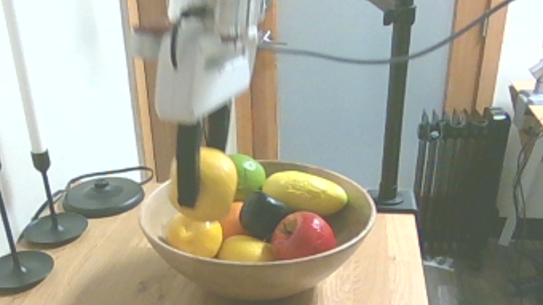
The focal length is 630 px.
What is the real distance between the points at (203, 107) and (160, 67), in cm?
6.0
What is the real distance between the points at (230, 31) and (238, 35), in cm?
1.2
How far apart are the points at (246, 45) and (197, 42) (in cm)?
16.0
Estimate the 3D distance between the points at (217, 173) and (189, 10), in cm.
20.8
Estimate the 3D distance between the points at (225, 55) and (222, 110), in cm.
7.0
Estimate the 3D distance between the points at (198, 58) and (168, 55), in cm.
2.6
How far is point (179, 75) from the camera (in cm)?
54.1
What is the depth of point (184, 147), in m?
0.619
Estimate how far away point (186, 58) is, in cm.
53.6
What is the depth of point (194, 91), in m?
0.550
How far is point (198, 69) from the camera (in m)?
0.550
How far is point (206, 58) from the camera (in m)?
0.572
